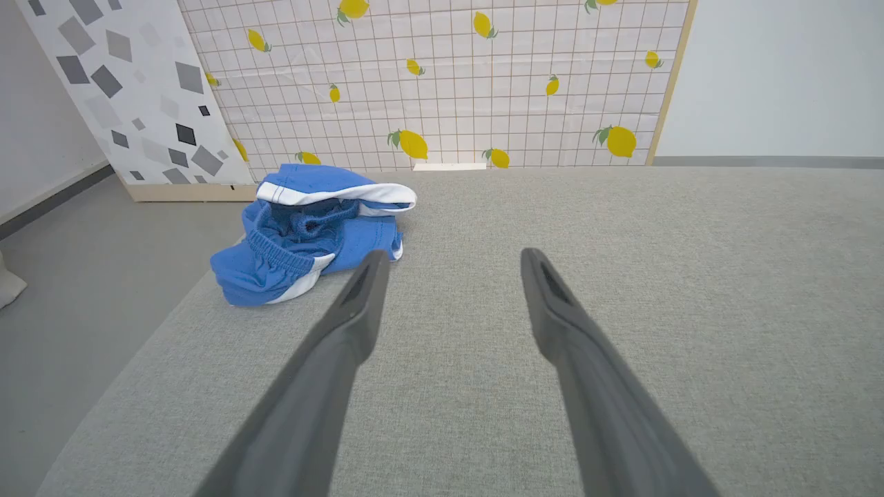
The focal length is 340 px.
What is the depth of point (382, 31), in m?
0.821
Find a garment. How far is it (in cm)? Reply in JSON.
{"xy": [314, 232], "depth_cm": 34.0}
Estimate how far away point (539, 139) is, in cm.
94.2
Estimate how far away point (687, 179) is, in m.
0.425
